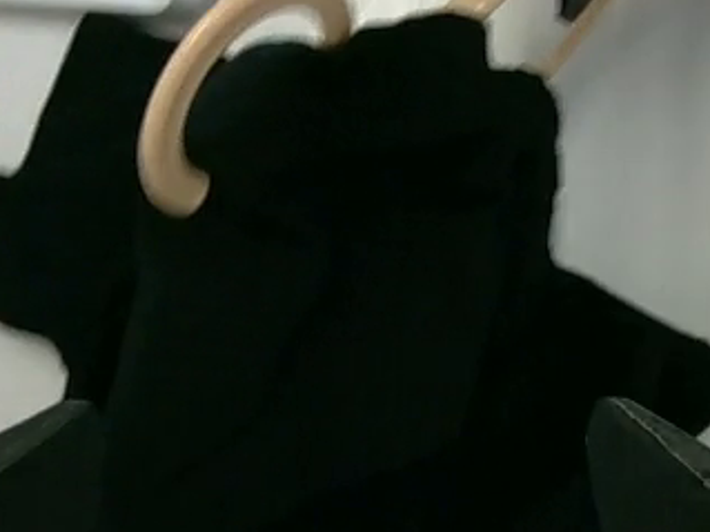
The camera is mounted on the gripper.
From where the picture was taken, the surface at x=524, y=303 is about 0.379 metres away.
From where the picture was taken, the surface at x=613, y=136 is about 0.398 metres away.
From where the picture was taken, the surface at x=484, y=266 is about 0.360 metres away.
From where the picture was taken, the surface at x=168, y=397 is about 0.341 metres away.
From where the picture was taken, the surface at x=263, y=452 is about 0.356 metres away.
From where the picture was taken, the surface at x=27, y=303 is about 0.416 metres away.
